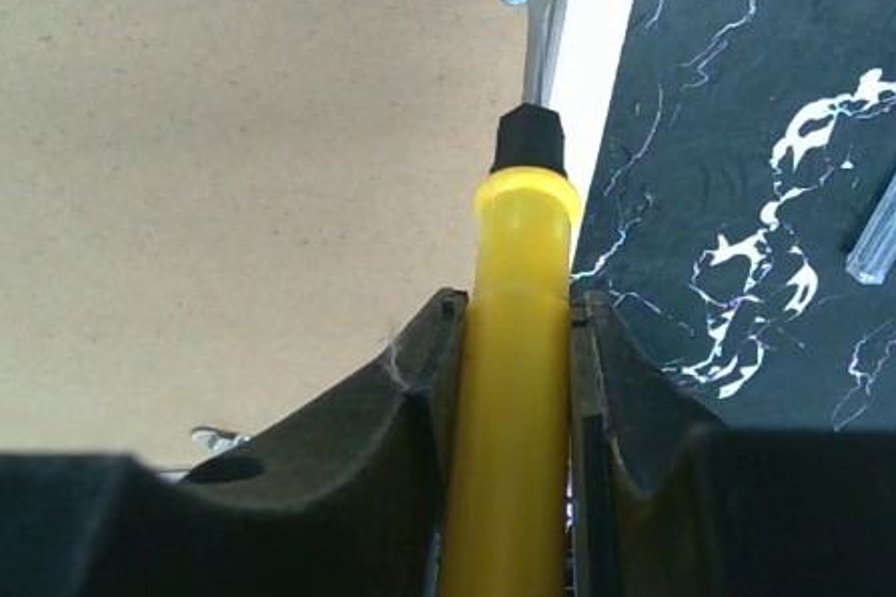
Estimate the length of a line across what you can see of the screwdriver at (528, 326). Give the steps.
Actual size ≈ 1.5 cm
Endpoints: (466, 324), (570, 328)
Apparent size = sqrt((570 - 466)^2 + (328 - 324)^2) = 104 px
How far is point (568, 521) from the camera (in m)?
0.109
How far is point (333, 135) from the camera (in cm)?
22.1
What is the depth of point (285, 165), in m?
0.225
